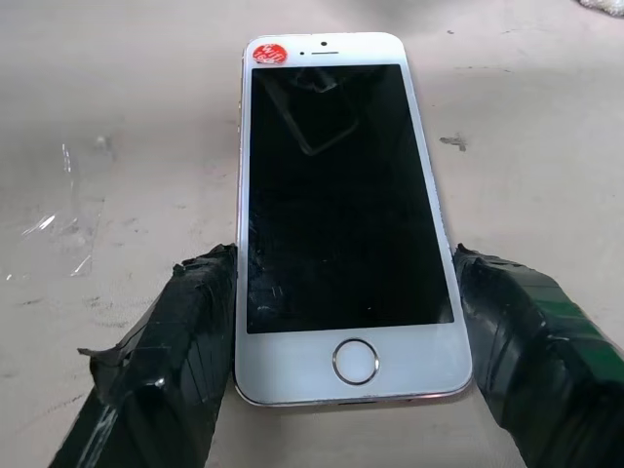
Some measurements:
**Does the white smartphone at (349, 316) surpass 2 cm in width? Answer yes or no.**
yes

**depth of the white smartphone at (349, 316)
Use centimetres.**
approximately 9 cm

